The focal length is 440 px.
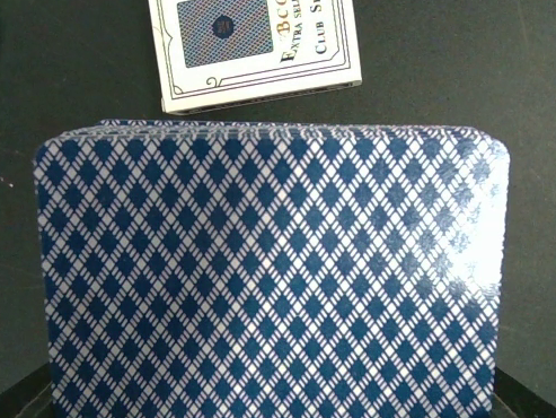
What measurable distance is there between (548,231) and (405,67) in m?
0.10

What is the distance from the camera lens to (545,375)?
20.5 centimetres

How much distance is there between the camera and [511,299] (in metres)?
0.20

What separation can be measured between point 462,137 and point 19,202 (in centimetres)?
24.3

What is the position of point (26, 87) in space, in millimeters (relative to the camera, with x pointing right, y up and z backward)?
(-134, 64, -228)

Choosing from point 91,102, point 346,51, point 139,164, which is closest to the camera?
point 139,164

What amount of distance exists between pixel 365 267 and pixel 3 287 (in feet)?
0.82

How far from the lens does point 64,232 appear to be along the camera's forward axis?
62 millimetres

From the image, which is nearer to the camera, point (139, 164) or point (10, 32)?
point (139, 164)

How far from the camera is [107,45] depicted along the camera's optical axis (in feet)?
0.71

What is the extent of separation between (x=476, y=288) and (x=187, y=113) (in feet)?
0.56

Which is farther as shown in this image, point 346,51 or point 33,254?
point 33,254

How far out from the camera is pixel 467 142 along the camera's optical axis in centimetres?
6.1

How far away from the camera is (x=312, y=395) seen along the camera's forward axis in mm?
67

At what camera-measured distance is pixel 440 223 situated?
2.47 inches

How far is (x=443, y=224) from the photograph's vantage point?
0.06 metres

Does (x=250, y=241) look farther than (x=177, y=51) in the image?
No

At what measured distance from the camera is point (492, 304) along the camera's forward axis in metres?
0.07

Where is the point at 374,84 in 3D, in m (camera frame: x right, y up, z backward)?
(0.044, 0.057, -0.200)

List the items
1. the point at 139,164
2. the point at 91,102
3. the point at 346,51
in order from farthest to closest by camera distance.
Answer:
the point at 91,102
the point at 346,51
the point at 139,164

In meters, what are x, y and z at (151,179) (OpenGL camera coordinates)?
(-0.018, 0.004, -0.061)

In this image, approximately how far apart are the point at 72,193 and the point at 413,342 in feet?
0.17
